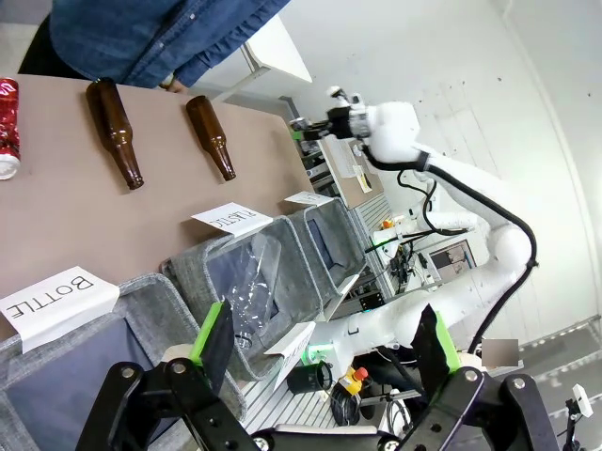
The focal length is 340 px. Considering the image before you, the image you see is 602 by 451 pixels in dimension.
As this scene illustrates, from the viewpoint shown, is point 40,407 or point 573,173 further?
point 573,173

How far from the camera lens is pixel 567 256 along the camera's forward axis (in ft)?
10.29

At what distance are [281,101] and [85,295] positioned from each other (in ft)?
13.35

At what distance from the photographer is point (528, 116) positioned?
3.02 meters

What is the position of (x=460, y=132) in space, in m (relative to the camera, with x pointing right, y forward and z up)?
(1.680, 3.359, 1.208)

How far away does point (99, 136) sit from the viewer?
40.9 cm

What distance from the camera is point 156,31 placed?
1.585ft

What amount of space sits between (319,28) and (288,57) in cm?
178.5

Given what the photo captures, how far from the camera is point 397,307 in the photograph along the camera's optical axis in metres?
0.70

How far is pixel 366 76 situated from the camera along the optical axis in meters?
3.58

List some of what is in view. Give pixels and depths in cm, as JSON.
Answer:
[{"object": "BOTTLE basket", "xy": [142, 311], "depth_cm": 38.9}]

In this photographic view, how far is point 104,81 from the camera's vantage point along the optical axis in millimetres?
400

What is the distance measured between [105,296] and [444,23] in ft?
13.63

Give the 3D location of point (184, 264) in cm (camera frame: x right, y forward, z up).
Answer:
(-16.8, 44.3, -3.0)

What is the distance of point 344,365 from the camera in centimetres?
73.6

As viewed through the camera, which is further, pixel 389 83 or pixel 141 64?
pixel 389 83

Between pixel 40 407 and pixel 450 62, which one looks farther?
pixel 450 62

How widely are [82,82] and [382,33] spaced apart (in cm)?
371.3
